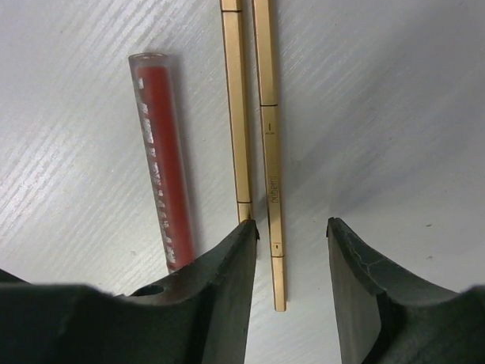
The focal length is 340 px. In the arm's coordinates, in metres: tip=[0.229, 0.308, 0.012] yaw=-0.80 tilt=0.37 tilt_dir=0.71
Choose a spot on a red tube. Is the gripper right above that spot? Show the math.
Red tube: pixel (149, 66)
Going straight down, the gripper lands at: (291, 214)
Offset right in the picture ≈ -0.047 m
Offset up in the picture ≈ 0.066 m
Picture right, in the arm's axes = (cos(yaw), sin(yaw)) = (cos(-0.80), sin(-0.80)) = (0.697, -0.717)
Picture up, in the arm's axes = (-sin(yaw), cos(yaw)) = (0.717, 0.697)
Move = offset right × picture right + offset up × picture up = -0.047 × (0.697, -0.717) + 0.066 × (0.717, 0.697) = (0.015, 0.080) m
Target = tip + move = (0.229, 0.308) + (0.015, 0.080) = (0.244, 0.388) m
Length of the move = √(0.015² + 0.080²) = 0.081 m
Lined up (within 0.02 m)? 0.081 ≥ 0.02, so no
